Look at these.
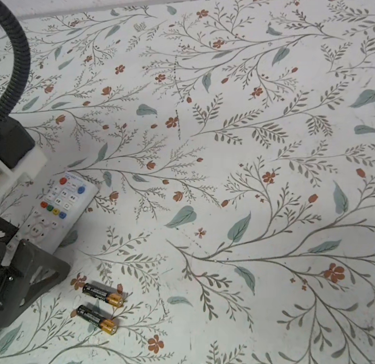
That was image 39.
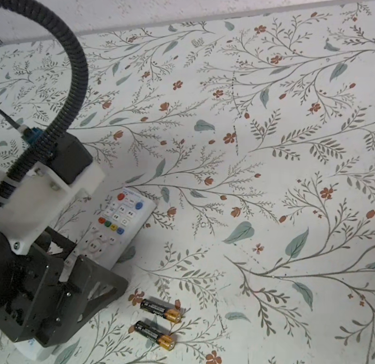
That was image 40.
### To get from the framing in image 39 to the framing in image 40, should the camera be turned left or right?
Left.

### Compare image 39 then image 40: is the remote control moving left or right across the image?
Right.

